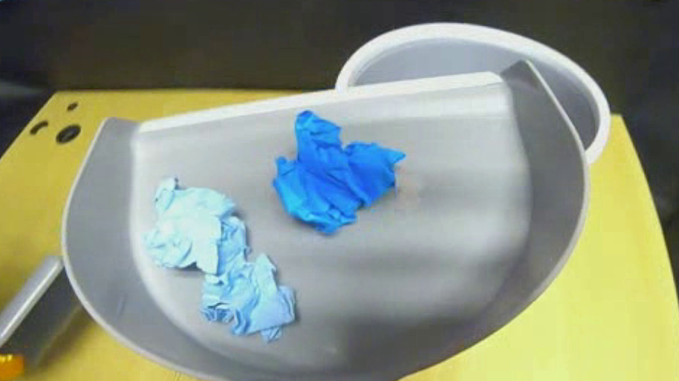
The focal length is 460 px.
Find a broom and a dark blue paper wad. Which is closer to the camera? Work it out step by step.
Broom: pixel (28, 312), depth: about 33.8 cm
Dark blue paper wad: pixel (334, 175), depth: about 18.7 cm
Depths: 18.7 < 33.8
Closer to the camera: dark blue paper wad
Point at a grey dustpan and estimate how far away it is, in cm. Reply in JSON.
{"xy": [445, 233], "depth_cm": 17.1}
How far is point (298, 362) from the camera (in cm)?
15.6
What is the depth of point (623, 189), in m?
0.51
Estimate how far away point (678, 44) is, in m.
0.43
